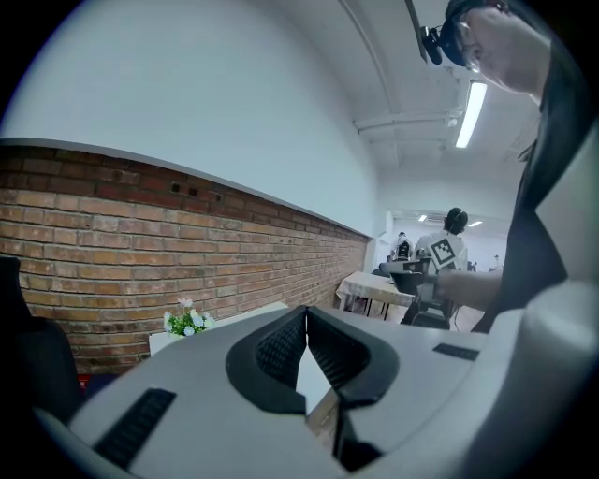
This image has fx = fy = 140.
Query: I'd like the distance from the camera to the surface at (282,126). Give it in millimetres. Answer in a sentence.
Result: The camera is separated from the surface at (282,126) by 658 millimetres.
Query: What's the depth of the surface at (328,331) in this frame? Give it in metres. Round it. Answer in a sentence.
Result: The range from the camera to the surface at (328,331) is 0.08 metres.
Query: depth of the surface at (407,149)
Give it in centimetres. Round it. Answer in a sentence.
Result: From where the picture was taken, the surface at (407,149) is about 219 centimetres away.
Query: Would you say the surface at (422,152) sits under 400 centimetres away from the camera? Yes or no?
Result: yes
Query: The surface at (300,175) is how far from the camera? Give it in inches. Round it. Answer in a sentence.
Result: In camera coordinates, the surface at (300,175) has a depth of 33 inches.
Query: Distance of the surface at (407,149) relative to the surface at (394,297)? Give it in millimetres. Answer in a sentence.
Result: A string stretched from the surface at (394,297) to the surface at (407,149) would measure 2856 millimetres.
